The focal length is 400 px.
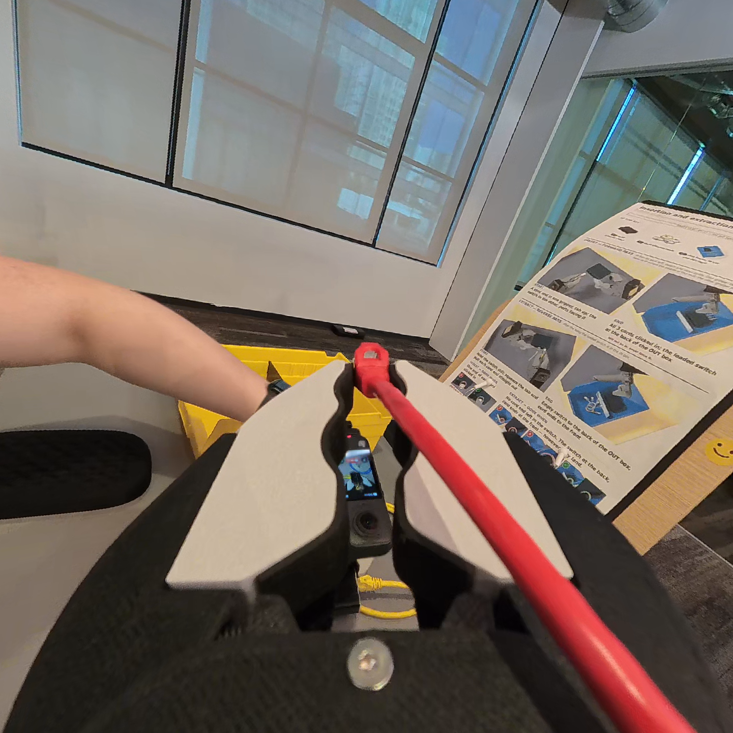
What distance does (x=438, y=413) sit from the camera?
0.331 feet

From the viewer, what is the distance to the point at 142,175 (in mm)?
2556

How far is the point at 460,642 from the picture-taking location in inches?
1.97

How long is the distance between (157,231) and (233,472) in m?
3.036

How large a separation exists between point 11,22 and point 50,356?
105.50 inches

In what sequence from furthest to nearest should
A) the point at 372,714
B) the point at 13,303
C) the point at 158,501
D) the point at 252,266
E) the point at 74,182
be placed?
the point at 252,266, the point at 74,182, the point at 13,303, the point at 158,501, the point at 372,714

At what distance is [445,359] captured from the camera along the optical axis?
12.460 feet

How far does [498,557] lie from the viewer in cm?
6.3

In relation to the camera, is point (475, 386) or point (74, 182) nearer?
point (475, 386)

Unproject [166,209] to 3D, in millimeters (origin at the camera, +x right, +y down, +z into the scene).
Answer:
(-1266, -993, 2632)

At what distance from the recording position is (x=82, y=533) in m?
0.407

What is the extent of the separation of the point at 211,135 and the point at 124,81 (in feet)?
1.576

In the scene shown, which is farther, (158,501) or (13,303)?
(13,303)

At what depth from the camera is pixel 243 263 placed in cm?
298.7

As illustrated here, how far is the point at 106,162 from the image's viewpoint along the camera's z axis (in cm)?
245.6

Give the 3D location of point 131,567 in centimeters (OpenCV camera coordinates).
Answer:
(-3.9, 3.4, 6.5)

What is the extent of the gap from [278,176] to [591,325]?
2855mm

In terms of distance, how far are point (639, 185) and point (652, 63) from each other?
212.7 centimetres

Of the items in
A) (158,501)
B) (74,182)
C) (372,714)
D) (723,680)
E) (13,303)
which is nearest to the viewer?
(372,714)

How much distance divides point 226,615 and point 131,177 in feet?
9.941

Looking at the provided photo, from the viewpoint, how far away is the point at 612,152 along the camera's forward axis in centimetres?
402.7

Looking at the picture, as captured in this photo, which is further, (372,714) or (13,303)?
(13,303)

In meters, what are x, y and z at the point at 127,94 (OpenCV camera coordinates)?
(-1.340, -1.523, 2.368)
